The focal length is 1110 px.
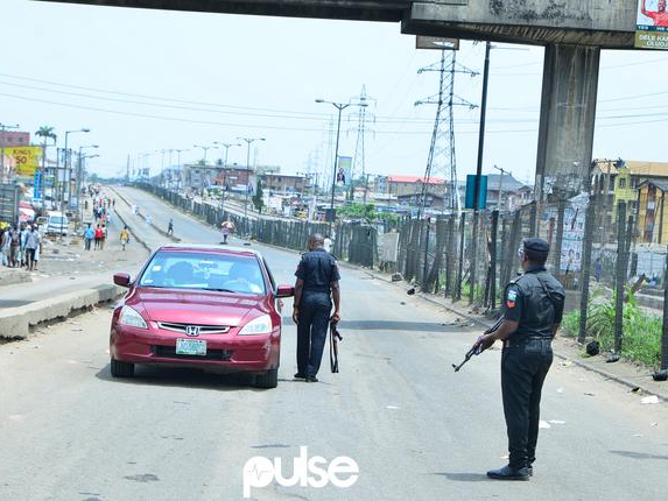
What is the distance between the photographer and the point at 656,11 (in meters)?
21.0

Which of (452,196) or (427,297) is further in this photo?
(452,196)

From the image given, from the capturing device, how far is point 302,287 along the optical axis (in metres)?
13.4

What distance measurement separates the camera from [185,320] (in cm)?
1174

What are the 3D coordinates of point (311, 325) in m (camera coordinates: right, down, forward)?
(-0.27, 0.91, 13.33)

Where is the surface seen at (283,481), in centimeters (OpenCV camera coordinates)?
(-34, 156, 744)

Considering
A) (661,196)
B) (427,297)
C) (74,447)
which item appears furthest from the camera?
(427,297)

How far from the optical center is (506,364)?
8217 millimetres

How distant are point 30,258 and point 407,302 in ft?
60.7

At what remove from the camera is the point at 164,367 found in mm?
13223

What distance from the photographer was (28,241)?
44438mm

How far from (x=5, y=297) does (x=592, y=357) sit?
52.2ft

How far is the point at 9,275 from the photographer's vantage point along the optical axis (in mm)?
33666

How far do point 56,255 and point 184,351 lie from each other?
172 feet

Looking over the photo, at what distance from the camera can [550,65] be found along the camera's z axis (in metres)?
22.7

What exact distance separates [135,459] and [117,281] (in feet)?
17.9

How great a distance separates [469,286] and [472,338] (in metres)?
8.66

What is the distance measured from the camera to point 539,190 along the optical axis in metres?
22.9

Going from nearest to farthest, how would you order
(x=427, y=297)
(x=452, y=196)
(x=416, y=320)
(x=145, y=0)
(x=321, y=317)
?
(x=321, y=317)
(x=145, y=0)
(x=416, y=320)
(x=427, y=297)
(x=452, y=196)

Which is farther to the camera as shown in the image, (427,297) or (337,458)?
(427,297)

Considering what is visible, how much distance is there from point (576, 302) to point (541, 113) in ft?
15.0

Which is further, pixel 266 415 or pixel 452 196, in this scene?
pixel 452 196

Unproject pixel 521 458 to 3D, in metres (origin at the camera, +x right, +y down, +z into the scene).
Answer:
(1.35, 1.50, 8.03)
